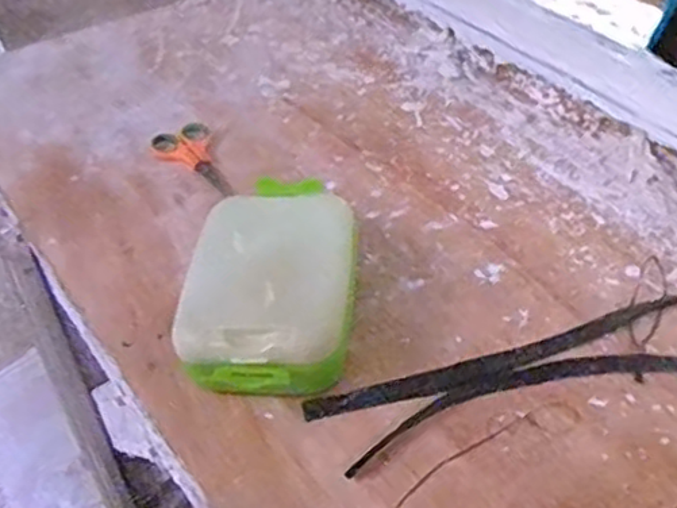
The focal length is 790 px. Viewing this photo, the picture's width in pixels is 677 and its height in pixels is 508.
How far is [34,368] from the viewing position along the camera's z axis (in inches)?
63.25

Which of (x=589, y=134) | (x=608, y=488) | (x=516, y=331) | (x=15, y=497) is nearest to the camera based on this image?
(x=608, y=488)

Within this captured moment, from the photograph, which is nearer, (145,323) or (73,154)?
(145,323)

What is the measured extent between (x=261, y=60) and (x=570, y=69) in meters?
0.340

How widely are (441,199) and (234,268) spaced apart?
230 mm

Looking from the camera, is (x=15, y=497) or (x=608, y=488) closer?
(x=608, y=488)

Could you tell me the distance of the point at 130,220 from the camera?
69.6 cm

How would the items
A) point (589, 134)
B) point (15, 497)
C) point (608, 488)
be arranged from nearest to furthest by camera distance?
point (608, 488) → point (589, 134) → point (15, 497)

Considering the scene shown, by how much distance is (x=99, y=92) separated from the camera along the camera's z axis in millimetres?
852

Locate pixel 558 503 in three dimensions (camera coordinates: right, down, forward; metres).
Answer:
(0.137, 0.155, 0.489)

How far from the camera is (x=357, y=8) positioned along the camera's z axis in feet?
3.197

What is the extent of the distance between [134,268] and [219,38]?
0.385m

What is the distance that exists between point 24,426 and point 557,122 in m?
1.177

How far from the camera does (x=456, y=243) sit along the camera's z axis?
0.665 meters

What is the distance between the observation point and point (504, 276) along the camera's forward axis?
2.081 feet

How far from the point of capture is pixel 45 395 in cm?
155.7

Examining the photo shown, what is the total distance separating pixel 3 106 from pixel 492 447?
2.005 ft

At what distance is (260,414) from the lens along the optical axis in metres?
0.546

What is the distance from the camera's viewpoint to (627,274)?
62.8 centimetres

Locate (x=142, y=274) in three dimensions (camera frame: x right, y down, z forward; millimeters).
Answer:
(-159, 17, 648)

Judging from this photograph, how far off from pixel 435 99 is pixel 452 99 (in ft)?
0.056

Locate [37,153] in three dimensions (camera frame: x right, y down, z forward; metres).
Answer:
(-0.289, -0.096, 0.768)

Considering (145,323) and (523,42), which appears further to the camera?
(523,42)
